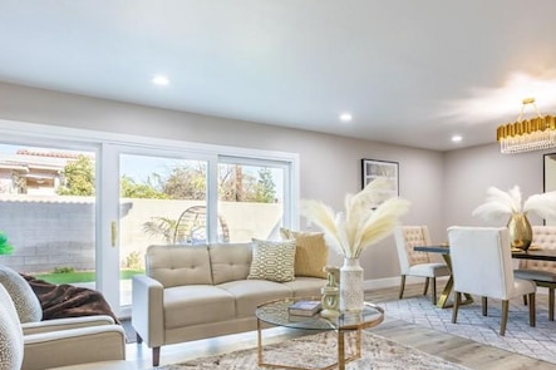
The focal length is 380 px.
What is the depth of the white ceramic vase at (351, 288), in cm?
244.6
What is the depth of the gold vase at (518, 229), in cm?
396.5
